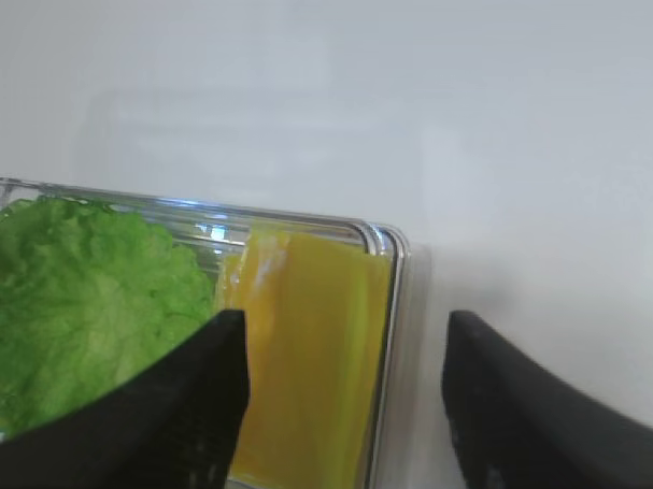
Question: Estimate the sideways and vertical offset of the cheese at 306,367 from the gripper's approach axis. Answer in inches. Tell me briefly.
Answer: It's 0.5 in left and 1.4 in down.

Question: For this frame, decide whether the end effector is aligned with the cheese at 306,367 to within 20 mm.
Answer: no

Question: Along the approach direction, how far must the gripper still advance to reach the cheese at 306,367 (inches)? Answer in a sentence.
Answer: The gripper's remaining advance to be level with the cheese at 306,367 is 1.7 in.

